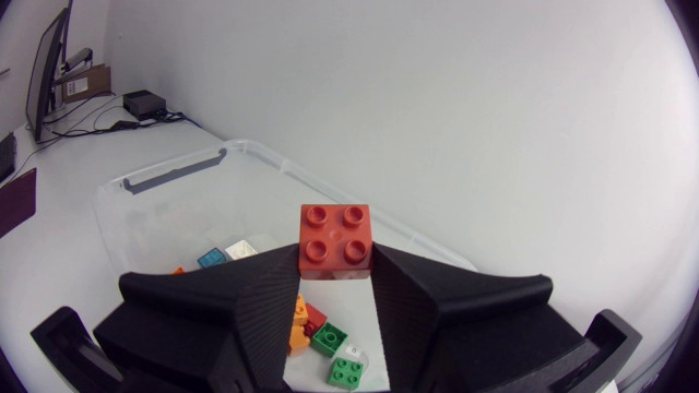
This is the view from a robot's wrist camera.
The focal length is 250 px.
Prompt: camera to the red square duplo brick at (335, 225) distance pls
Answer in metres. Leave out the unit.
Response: 0.103

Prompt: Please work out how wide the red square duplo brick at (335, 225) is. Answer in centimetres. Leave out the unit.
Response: 3.0

